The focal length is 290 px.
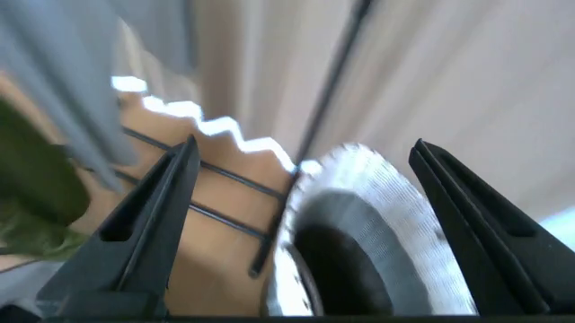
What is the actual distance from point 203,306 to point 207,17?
778 mm

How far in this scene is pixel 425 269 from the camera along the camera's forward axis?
593 mm

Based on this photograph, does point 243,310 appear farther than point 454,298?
Yes

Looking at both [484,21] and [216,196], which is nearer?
[484,21]

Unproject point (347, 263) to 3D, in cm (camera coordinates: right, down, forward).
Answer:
(16.2, 26.8, 78.0)

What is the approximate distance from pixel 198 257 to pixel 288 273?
0.491 meters

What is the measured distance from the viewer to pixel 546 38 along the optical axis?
60.3cm

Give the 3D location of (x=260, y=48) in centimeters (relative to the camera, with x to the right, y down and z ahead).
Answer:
(-7.4, -32.3, 82.0)

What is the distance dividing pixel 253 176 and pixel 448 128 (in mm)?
626

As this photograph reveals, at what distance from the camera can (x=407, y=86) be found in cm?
78.7

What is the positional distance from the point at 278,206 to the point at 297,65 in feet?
1.460

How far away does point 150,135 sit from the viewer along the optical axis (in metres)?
0.992

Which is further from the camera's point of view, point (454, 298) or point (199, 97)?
point (199, 97)

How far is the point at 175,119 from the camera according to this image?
104.1 centimetres

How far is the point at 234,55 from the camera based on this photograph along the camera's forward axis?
863 mm

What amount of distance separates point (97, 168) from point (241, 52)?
49.2 centimetres

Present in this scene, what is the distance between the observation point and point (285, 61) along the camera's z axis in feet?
2.733

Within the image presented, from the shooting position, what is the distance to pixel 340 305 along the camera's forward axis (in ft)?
2.414

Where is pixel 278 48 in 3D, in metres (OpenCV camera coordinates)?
(-0.023, -0.317, 0.804)

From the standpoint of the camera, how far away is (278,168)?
103.3cm

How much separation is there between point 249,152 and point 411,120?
1.771 feet
